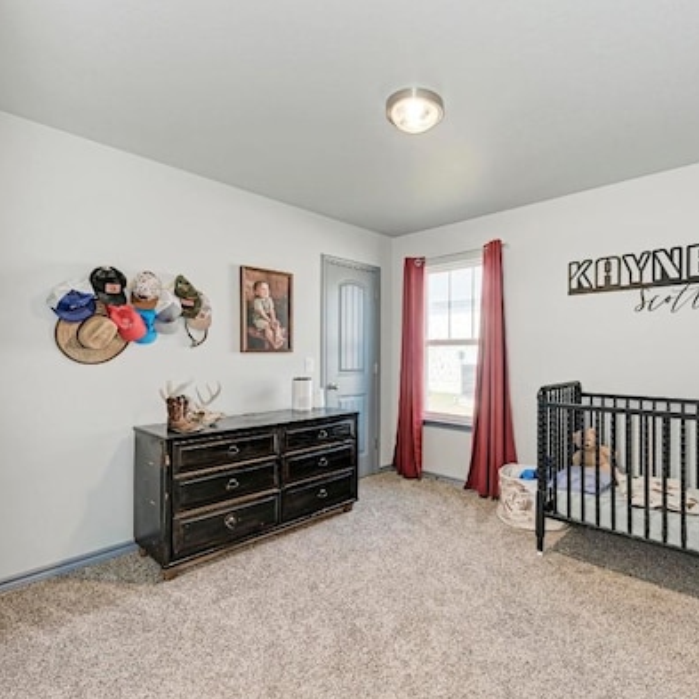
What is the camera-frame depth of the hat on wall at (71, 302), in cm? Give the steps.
Opposite edges: (46, 302), (96, 302)
Physical size parallel to the image plane ≈ 25.9 cm
Size in the image = 96 - 46 = 50 px
Focal length ≈ 470 px
Depth = focal length * physical size / size in the image = 470 * 25.9 / 50 = 243.5 cm
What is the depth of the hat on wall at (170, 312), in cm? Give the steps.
Opposite edges: (171, 289), (168, 335)
Physical size parallel to the image plane ≈ 27.4 cm
Size in the image = sqrt((171 - 168)^2 + (335 - 289)^2) = 46 px
Depth = focal length * physical size / size in the image = 470 * 27.4 / 46 = 280.0 cm
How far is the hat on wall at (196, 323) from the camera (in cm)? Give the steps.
Opposite edges: (189, 295), (200, 345)
Physical size parallel to the image plane ≈ 32.8 cm
Size in the image = sqrt((200 - 189)^2 + (345 - 295)^2) = 51 px
Depth = focal length * physical size / size in the image = 470 * 32.8 / 51 = 302.3 cm
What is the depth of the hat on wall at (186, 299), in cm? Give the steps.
Opposite edges: (180, 274), (195, 318)
Physical size parallel to the image plane ≈ 28.8 cm
Size in the image = sqrt((195 - 180)^2 + (318 - 274)^2) = 46 px
Depth = focal length * physical size / size in the image = 470 * 28.8 / 46 = 294.3 cm
